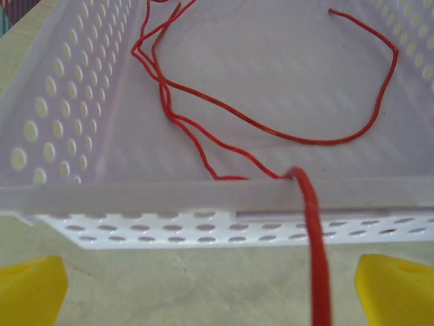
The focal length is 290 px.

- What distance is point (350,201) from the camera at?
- About 0.089 m.
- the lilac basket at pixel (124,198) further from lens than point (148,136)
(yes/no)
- No.
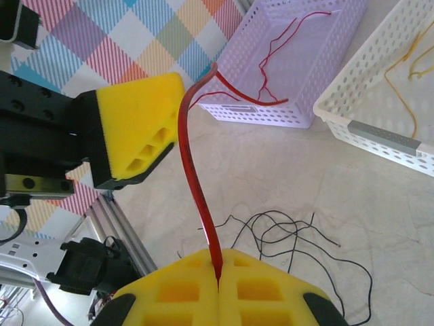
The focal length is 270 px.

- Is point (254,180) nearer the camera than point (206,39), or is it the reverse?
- Point (254,180).
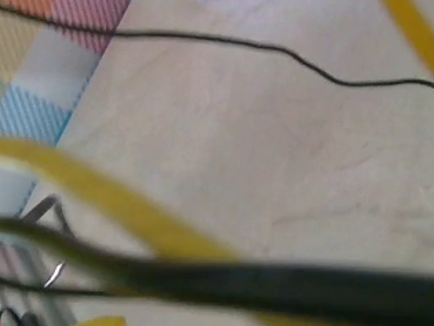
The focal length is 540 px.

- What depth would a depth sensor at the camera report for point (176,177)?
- About 0.449 m.
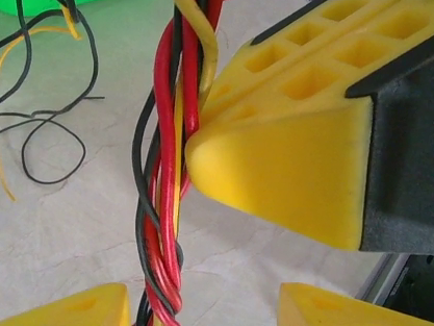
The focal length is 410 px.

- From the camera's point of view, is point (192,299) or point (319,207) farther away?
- Point (192,299).
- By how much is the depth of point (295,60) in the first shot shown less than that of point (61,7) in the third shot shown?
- 0.439 m.
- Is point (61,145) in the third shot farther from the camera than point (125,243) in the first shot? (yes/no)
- Yes.
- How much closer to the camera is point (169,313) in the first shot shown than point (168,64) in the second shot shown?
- 0.617 m.
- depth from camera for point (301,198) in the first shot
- About 0.090 m.
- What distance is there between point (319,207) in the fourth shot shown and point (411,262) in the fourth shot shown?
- About 0.405 m.
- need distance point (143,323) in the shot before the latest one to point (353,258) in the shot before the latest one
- About 0.185 m.
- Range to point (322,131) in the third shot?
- About 0.341 m.
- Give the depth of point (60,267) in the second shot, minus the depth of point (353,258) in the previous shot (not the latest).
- 0.133 m.
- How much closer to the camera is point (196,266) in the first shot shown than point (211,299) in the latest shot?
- 0.167 m.
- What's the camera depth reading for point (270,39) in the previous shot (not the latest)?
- About 0.421 m.
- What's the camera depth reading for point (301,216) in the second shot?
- About 0.393 m.
